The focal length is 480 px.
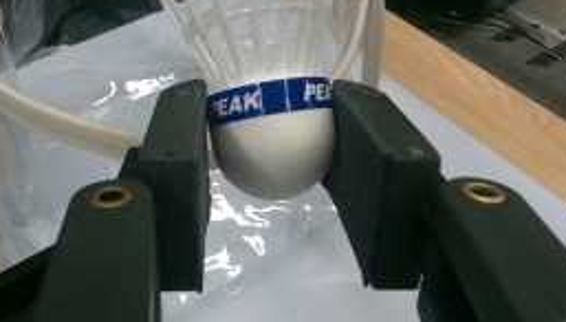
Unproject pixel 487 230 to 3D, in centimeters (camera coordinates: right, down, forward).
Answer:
(2.7, 0.9, 6.7)

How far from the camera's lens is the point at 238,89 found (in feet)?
0.316

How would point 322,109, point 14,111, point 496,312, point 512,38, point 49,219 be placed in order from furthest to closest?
point 512,38, point 49,219, point 14,111, point 322,109, point 496,312

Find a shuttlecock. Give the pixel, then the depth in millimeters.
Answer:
(269, 34), 98 millimeters

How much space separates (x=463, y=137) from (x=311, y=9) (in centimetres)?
34.2

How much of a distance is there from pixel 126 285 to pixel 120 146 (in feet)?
0.257

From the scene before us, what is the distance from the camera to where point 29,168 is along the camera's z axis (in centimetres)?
37.0

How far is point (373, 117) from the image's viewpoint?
0.091 meters

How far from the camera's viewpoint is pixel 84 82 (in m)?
0.436

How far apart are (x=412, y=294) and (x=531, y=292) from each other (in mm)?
280

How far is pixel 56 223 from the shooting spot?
34.1cm

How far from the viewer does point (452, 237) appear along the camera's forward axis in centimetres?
7.1

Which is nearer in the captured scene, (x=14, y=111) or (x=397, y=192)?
(x=397, y=192)

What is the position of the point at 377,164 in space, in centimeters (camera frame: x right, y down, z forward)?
(1.5, 0.0, 8.1)

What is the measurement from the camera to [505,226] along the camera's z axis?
69 millimetres

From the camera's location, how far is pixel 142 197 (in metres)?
0.070

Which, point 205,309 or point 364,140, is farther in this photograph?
point 205,309

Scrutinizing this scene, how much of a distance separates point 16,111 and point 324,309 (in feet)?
0.771
